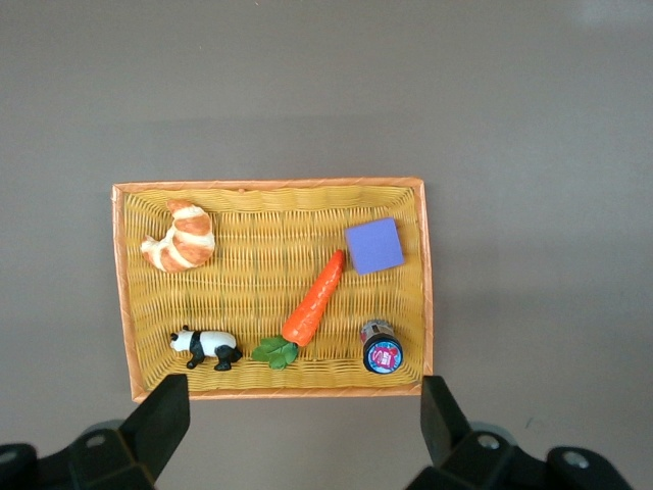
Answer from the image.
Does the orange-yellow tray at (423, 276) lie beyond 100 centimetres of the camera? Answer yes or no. No
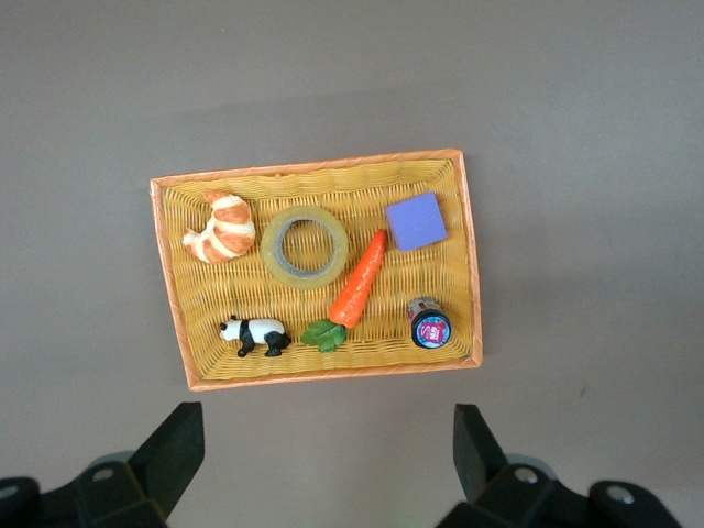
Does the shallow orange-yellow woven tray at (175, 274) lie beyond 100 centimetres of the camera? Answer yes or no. No
